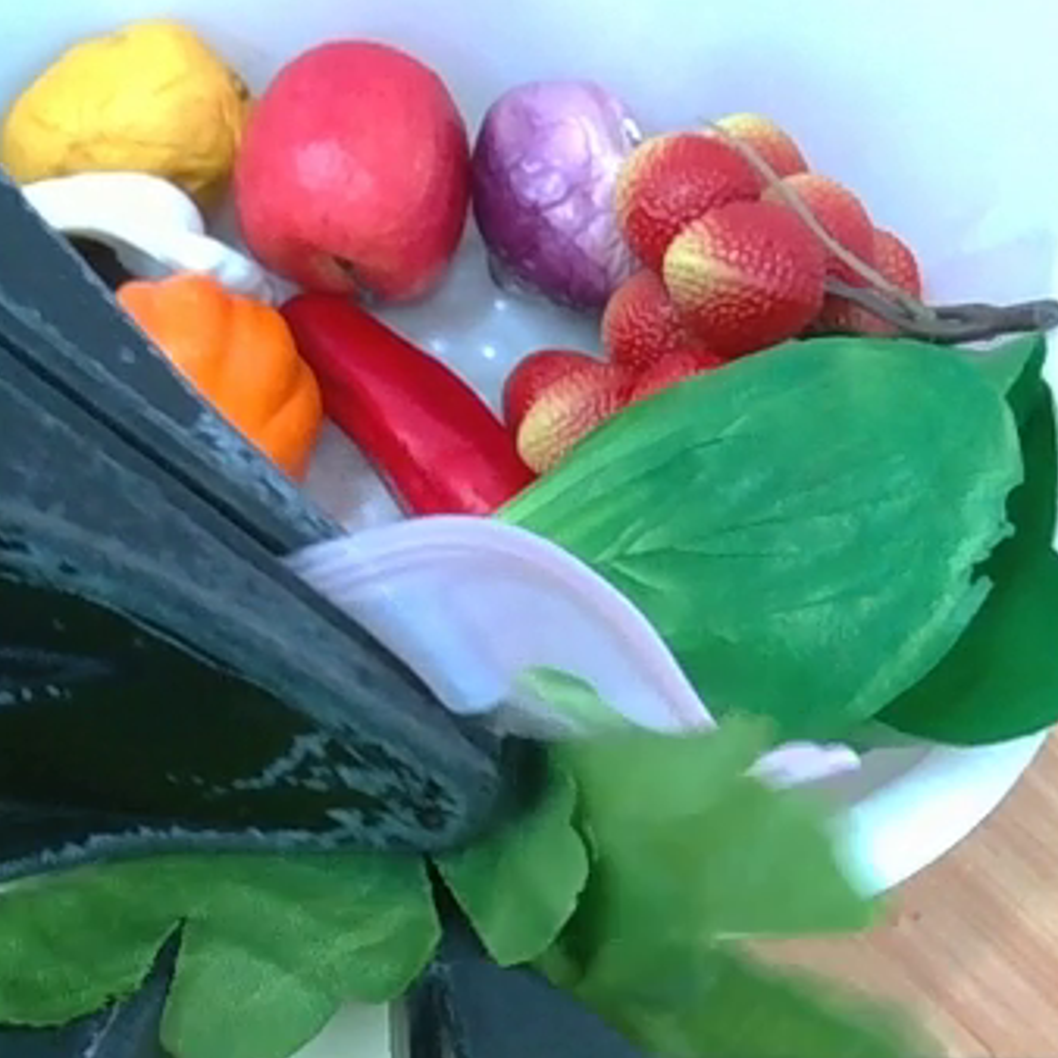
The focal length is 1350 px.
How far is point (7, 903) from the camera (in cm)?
11.2
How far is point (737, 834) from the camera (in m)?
0.106
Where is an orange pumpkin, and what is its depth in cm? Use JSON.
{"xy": [220, 330], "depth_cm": 38.0}
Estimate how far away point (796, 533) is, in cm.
26.6
